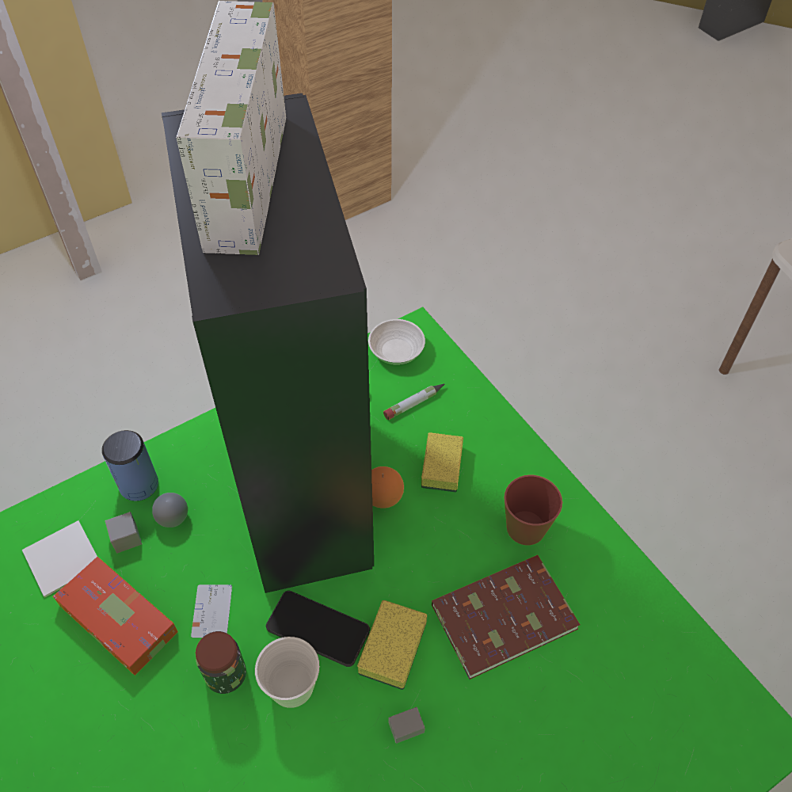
<question>Which lies at a shorter distance from the camera: the sponge at (392, 645) or point (702, 570)?</question>
<answer>Of the two, the sponge at (392, 645) and point (702, 570), the one nearest the camera is the sponge at (392, 645).</answer>
<question>how far the jar at (220, 662) from the bowl at (396, 341)
I need it in m.</question>
<answer>The direct distance between the jar at (220, 662) and the bowl at (396, 341) works out to 0.71m.</answer>
<question>Could you estimate how far the cup at (287, 671) is from the camera (m)?</question>
<answer>The cup at (287, 671) is at a depth of 1.32m.</answer>
<question>In the actual world, point (546, 512) is how far from the cup at (287, 671) (m)?</question>
<answer>Point (546, 512) and the cup at (287, 671) sit about 0.48m from each other.</answer>
<question>Distance from point (179, 295) to the sponge at (392, 645) (m)?</question>
<answer>Straight-line distance, the sponge at (392, 645) to point (179, 295): 1.61m.</answer>
<question>I want to know how far the bowl at (396, 341) is from the camera. I need it in m.</question>
<answer>In this image, the depth of the bowl at (396, 341) is roughly 1.70m.</answer>
<question>Point (702, 570) to point (188, 258), how far (m)?</question>
<answer>Taking depth into account, point (702, 570) and point (188, 258) are 1.61m apart.</answer>
